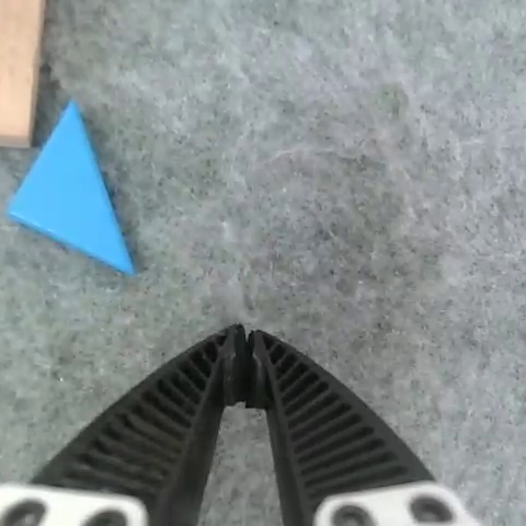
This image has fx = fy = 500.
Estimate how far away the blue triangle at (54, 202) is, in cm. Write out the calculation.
True size ≈ 2.4 cm
Opposite edges: (13, 217), (105, 186)
Apparent size = √((105 - 13)² + (217 - 186)²) = 97 px
Distance from the camera = focal length · true size / apparent size = 500 · 2.4 / 97 = 12.4 cm
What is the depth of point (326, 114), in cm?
17.0
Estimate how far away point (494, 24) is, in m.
0.200
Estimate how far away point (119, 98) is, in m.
0.148
